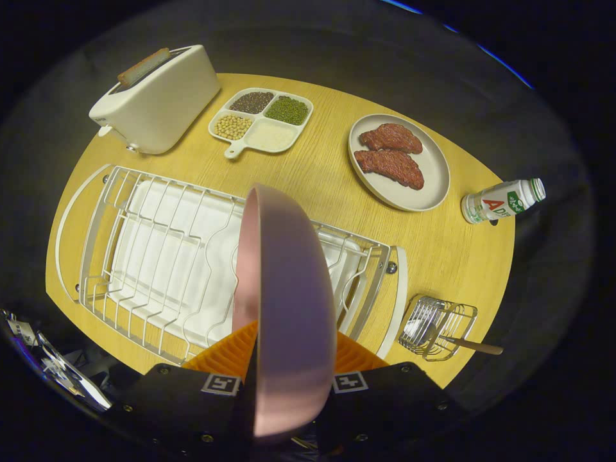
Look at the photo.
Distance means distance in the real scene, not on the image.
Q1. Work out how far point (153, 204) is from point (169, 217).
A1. 4.6 centimeters

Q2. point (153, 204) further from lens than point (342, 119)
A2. nope

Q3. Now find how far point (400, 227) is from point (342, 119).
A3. 24.7 centimeters

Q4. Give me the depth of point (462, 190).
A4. 34.5 centimeters

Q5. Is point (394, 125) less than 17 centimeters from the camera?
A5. nope

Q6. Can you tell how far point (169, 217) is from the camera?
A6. 26.7 centimeters

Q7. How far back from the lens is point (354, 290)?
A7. 27.7 centimeters

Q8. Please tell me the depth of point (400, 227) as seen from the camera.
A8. 30.8 centimeters

